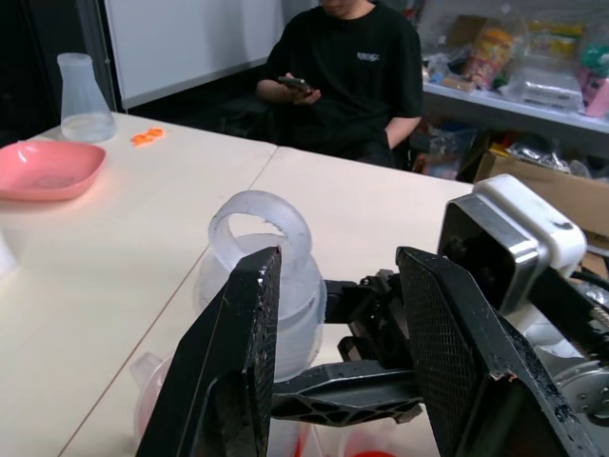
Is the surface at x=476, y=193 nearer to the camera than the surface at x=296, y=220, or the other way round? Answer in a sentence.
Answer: The surface at x=296, y=220 is the nearer one.
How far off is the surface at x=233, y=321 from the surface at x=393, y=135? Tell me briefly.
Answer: Close to 1159 millimeters.
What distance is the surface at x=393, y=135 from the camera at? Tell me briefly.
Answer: Approximately 1150 millimeters.
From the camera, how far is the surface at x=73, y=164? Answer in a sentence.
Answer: It's 559 millimeters away.
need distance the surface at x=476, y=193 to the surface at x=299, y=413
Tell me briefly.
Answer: Looks like 109 millimeters.
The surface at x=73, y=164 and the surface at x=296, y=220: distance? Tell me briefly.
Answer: About 560 millimeters, straight-line.
